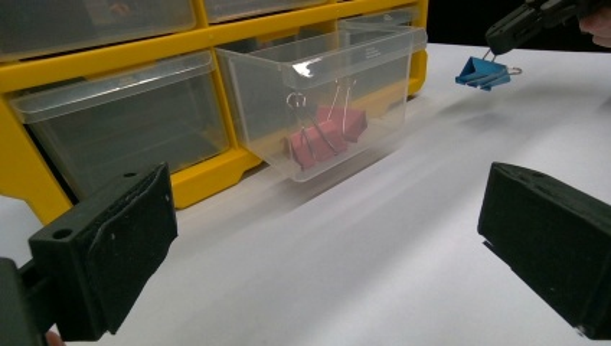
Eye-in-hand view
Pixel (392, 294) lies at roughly 16.0cm from the camera.
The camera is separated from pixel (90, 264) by 5.7cm.
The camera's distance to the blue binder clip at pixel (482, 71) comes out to 30.2cm.
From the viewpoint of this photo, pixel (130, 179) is 7.8cm away.
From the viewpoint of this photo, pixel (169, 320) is 15.9cm away.
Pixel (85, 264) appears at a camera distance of 5.7cm.
